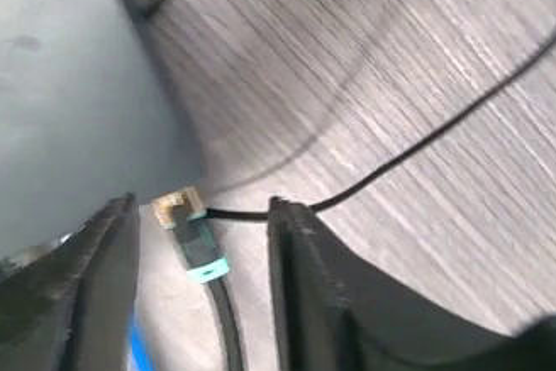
[request] how far from the teal-collared connector at pixel (200, 241) are the gripper tips right now
Answer in centimetres. No need to be exact. Just the number.
[reply] 6
